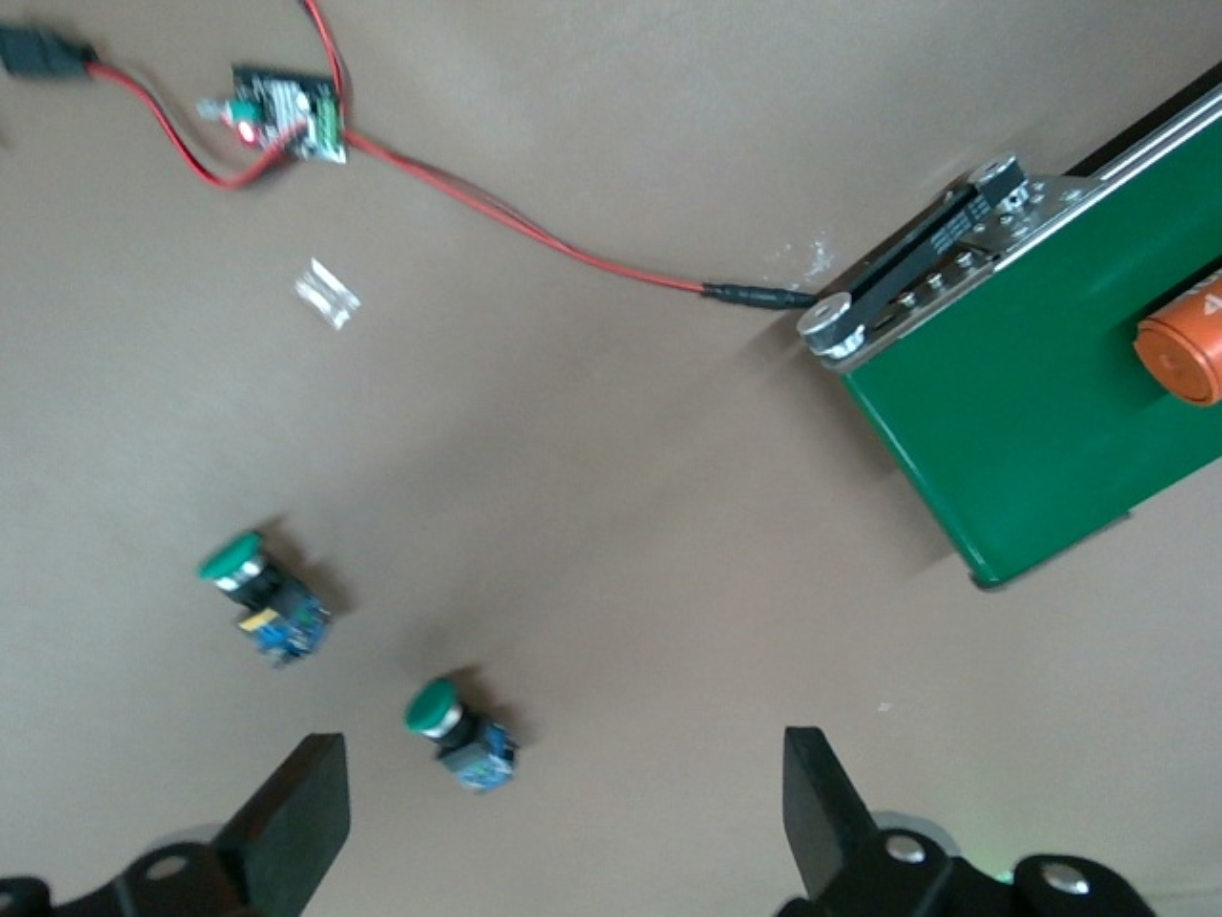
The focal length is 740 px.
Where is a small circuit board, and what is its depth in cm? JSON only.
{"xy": [273, 104], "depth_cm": 34.3}
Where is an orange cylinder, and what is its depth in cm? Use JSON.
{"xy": [1177, 342], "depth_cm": 30.6}
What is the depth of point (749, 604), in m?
0.470
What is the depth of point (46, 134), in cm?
35.4
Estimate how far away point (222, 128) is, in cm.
35.3
